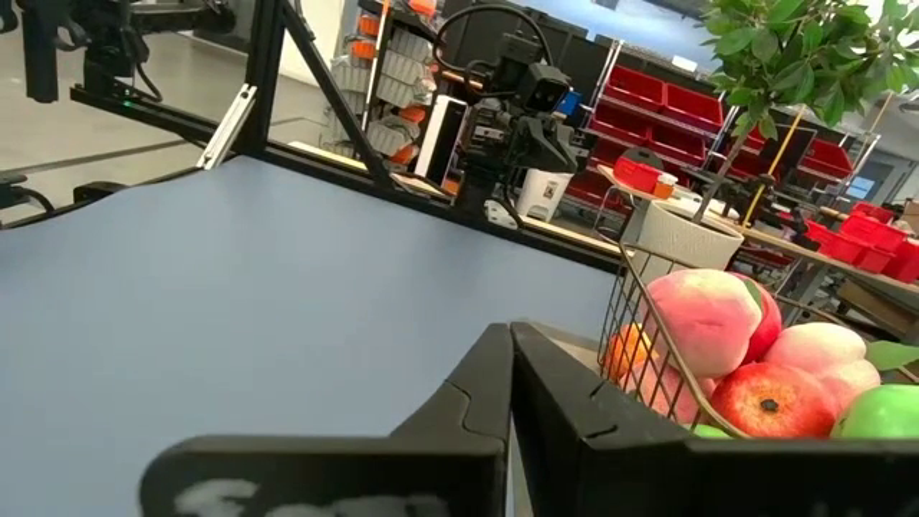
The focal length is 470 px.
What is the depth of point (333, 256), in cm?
50.1
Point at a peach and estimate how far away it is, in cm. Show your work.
Pixel: (707, 306)
Edges: (689, 271), (736, 366)
Size in the image = √((736 − 689)² + (366 − 271)²) = 106 px
Real size ≈ 6.9 cm
Distance = focal length × real size / size in the image = 470 × 6.9 / 106 = 30.6 cm
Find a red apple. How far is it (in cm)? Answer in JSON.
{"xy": [770, 399], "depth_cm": 28.4}
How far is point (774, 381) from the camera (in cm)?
29.0
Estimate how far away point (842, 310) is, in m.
3.10
